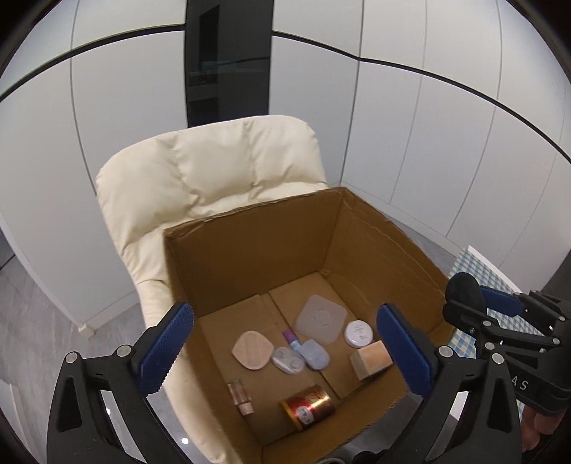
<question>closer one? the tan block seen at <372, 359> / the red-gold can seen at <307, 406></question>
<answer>the red-gold can</answer>
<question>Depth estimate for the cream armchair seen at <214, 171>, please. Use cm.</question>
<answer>~42.4 cm</answer>
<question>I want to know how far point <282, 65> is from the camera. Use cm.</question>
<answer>~72.7 cm</answer>
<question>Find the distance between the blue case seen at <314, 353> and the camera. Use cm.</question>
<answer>~33.6 cm</answer>
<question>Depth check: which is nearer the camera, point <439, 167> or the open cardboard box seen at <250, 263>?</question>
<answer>the open cardboard box seen at <250, 263></answer>
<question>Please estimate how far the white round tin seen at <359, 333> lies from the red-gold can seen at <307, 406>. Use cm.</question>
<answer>~17.9 cm</answer>
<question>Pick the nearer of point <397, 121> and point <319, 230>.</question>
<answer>point <319, 230></answer>
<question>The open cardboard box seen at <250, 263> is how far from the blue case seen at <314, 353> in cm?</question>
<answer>~18.9 cm</answer>
